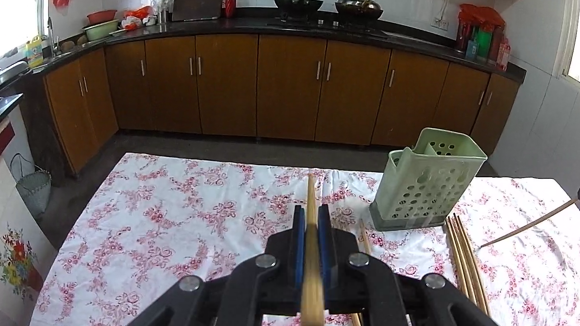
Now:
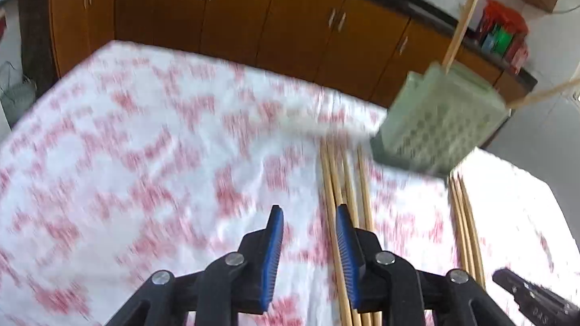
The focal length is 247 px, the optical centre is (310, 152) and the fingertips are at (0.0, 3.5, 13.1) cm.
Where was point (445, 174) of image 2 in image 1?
[441, 220]
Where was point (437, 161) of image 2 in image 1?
[431, 214]
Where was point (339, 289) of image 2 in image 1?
out of view
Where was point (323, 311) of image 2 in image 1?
out of view
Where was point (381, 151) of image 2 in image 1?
[379, 220]
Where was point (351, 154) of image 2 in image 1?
[354, 227]
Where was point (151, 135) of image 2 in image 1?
[189, 246]
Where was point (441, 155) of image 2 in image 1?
[433, 208]
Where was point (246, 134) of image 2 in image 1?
[266, 232]
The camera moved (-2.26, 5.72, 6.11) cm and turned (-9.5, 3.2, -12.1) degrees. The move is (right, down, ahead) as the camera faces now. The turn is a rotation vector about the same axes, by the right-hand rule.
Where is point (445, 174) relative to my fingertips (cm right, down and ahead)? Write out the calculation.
Match in image 1: (441, 220)
Lens distortion: large, but it has little effect on this depth
With the camera's turn undone = (441, 220) rotated by (9.5, -3.2, 12.1) degrees = (408, 199)
Parallax in x = 408 − 445 = -37 px
Pixels from centre = 408 − 310 = 98 px
Depth = (focal length × move right − pixels from centre × move ahead) ÷ parallax = (247 × (-2.26) − 98 × 6.11) ÷ (-37) = (-558.22 − 598.78) ÷ (-37) = -1157 ÷ (-37) = 31.3 cm
Right of the camera ≈ 19.1 cm
Down from the camera ≈ 3.1 cm
From the fingertips = (right, down, depth) − fingertips = (19.1, 3.1, 31.3) − (0.0, 3.5, 13.1) = (19.1, -0.4, 18.2) cm
Is that point where the fingertips would close? no
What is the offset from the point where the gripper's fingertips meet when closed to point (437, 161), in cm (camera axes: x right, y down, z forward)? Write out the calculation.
Match in image 1: (431, 214)
Lens distortion: large, but it has little effect on this depth
With the camera's turn undone = (431, 214) rotated by (9.5, -3.2, 12.1) degrees = (400, 192)
Parallax in x = 400 − 437 = -37 px
Pixels from centre = 400 − 310 = 90 px
Depth = (focal length × move right − pixels from centre × move ahead) ÷ parallax = (247 × (-2.26) − 90 × 6.11) ÷ (-37) = (-558.22 − 549.9) ÷ (-37) = -1108.12 ÷ (-37) = 29.9 cm
Right of the camera ≈ 16.9 cm
Down from the camera ≈ 1.2 cm
From the fingertips = (right, down, depth) − fingertips = (16.9, 1.2, 29.9) − (0.0, 3.5, 13.1) = (16.9, -2.3, 16.8) cm
Is that point where the fingertips would close? no
